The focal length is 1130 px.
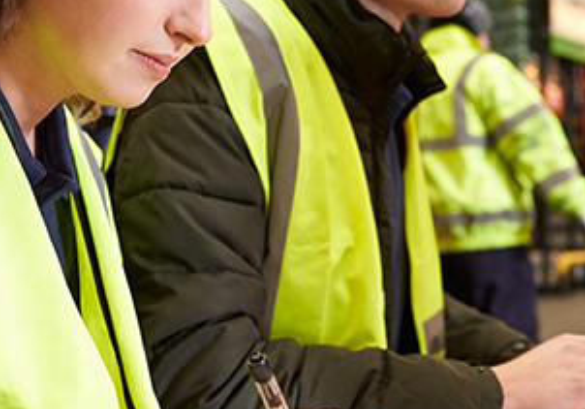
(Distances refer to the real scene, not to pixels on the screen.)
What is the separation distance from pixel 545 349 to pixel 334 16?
1.89 feet

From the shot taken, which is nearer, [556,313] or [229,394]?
[229,394]

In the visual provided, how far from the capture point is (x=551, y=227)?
19.7ft

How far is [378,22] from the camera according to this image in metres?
1.58

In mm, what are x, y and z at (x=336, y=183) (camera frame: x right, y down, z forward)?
(58, -29, 1492)

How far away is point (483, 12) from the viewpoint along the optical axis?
352 cm

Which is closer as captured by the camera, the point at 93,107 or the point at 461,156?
the point at 93,107

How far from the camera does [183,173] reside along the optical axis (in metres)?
1.30

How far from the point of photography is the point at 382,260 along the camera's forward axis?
1.56 metres

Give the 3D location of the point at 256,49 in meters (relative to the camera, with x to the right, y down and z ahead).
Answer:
(-0.05, -0.20, 1.46)

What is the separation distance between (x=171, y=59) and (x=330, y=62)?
2.05ft

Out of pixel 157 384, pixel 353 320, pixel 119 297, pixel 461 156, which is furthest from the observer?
pixel 461 156

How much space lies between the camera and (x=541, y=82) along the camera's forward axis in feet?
15.5

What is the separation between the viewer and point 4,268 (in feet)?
2.81

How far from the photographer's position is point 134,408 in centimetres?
101

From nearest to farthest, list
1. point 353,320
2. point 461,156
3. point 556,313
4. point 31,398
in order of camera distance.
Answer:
point 31,398
point 353,320
point 461,156
point 556,313

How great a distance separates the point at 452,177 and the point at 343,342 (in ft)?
6.14

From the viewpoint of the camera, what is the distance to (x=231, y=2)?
1.53 metres

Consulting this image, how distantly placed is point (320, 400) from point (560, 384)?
0.27 metres

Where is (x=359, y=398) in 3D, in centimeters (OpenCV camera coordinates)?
(7, 21, 121)

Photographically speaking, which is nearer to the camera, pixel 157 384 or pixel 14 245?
pixel 14 245

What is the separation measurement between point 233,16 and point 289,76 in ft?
0.38

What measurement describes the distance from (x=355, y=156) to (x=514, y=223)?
1.90 m
